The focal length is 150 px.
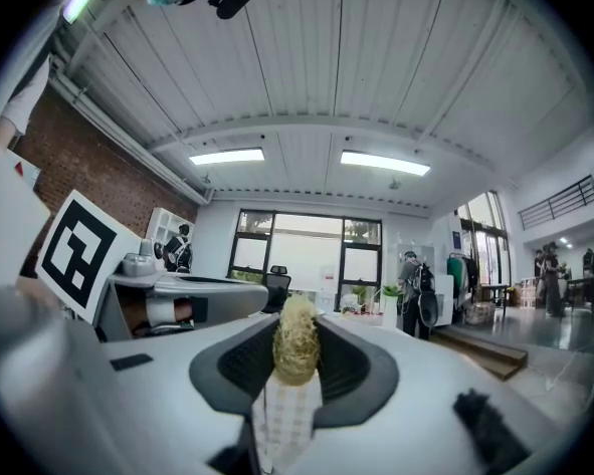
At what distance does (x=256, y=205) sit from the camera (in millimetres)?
3690

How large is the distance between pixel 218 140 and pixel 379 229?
12.689ft

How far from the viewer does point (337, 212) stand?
3.50 m

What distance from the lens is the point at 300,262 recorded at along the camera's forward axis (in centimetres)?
349.6

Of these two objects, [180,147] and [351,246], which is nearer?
[180,147]

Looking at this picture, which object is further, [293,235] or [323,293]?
[293,235]

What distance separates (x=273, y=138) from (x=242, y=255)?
2.73 m

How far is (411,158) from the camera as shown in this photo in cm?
184.8

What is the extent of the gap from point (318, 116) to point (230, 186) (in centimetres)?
270.0

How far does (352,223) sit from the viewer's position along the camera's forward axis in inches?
142.46

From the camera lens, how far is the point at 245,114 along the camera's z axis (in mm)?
1613

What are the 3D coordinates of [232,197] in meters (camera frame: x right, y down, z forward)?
(-1.621, -1.017, 3.589)

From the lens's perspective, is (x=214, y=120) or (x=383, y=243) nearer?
(x=214, y=120)

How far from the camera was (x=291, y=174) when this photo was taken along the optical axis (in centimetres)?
282.1

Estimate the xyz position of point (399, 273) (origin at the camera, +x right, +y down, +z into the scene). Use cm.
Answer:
(192.9, 67.7, 247.4)

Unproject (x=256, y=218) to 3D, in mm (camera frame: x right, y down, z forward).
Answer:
(-1042, -497, 3833)

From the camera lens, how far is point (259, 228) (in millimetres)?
3760

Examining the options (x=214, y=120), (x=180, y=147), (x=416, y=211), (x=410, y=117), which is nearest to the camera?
(x=410, y=117)

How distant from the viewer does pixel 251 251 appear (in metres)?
3.65

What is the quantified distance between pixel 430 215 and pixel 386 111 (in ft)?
10.05

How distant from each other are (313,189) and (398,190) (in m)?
1.84

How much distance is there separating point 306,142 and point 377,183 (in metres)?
1.62

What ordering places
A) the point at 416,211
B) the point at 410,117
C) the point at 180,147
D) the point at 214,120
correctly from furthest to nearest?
the point at 416,211
the point at 180,147
the point at 214,120
the point at 410,117
